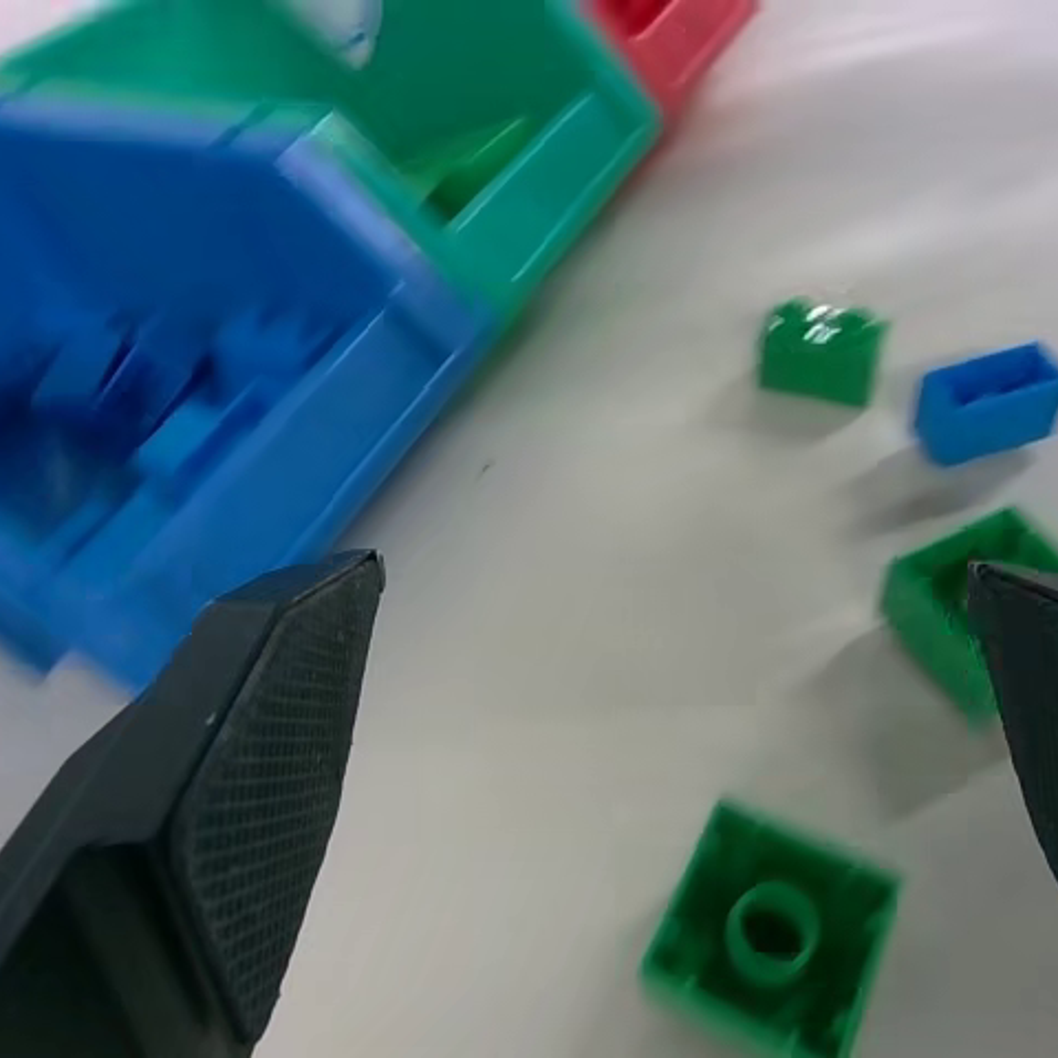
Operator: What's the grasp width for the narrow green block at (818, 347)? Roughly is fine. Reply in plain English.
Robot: About 30 mm.
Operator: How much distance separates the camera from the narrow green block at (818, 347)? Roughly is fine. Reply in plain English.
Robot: Close to 230 mm.
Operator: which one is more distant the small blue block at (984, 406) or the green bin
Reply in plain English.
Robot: The green bin, I'd say.
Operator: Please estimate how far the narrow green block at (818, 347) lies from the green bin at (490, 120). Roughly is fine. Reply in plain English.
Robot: Somewhere around 162 mm.
